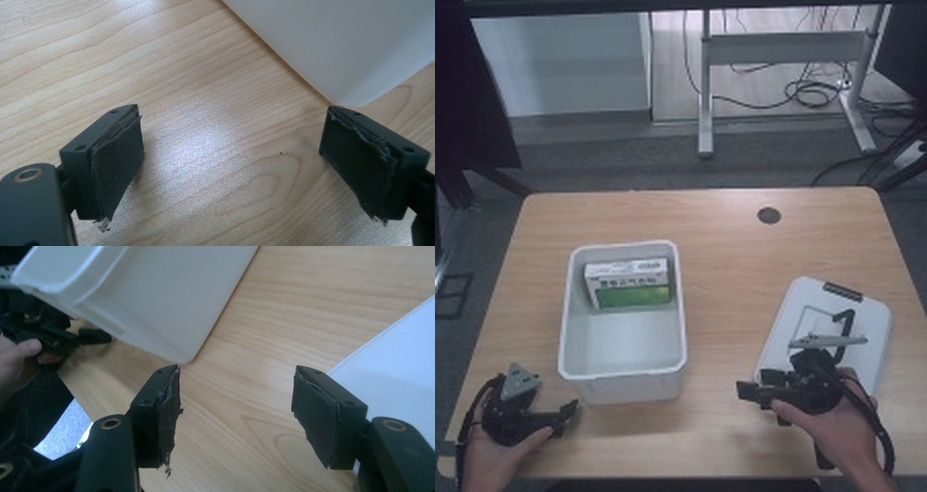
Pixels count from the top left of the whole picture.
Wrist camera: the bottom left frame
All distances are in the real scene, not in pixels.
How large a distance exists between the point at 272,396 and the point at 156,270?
0.132m

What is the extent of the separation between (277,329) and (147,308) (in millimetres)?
115

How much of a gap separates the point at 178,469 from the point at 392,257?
9.93 inches

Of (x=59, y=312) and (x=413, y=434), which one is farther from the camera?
(x=59, y=312)

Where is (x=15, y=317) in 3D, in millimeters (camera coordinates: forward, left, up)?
(284, 258, 67)

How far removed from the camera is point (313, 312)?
7.62 inches

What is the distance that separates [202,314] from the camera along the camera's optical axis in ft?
0.721

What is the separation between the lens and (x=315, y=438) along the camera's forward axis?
0.085 metres

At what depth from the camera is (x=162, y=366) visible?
25.9 cm

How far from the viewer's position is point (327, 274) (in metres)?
0.203

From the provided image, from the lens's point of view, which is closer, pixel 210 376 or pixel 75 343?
pixel 210 376

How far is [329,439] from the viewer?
0.245ft

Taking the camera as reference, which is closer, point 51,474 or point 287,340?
point 51,474

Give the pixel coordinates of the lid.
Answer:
(394, 373)

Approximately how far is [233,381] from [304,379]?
0.372ft

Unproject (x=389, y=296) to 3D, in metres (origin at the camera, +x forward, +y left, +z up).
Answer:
(0.169, -0.132, 0.056)

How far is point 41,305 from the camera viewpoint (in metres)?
0.302

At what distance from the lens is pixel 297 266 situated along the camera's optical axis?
0.223 m
